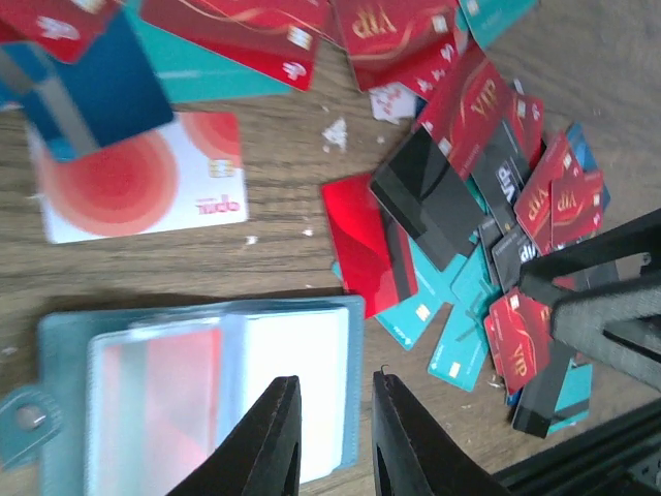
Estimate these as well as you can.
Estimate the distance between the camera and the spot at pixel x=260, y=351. The camera is 8.0 in from the spot at pixel x=260, y=351.
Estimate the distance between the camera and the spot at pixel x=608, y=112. The camera is 14.8 in from the spot at pixel x=608, y=112.
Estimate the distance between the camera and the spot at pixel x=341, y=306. The camera is 9.1 in from the spot at pixel x=341, y=306.
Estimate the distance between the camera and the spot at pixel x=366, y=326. The camera is 10.0 in from the spot at pixel x=366, y=326.
